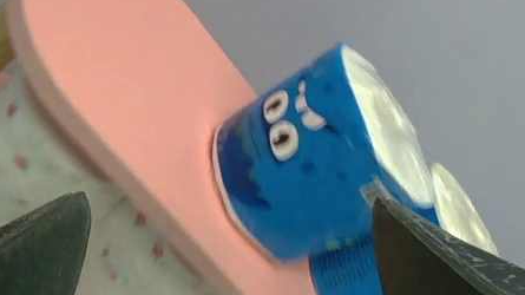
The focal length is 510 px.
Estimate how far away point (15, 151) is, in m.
0.312
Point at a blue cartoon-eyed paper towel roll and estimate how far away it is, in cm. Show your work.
Pixel: (315, 149)
Opposite edges: (282, 83), (351, 238)
Apparent size = √((351 - 282)² + (238 - 83)²) = 170 px
True size ≈ 10.4 cm
Distance = focal length × true size / apparent size = 510 × 10.4 / 170 = 31.2 cm
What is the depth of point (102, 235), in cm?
36.6
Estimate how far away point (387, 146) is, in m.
0.290
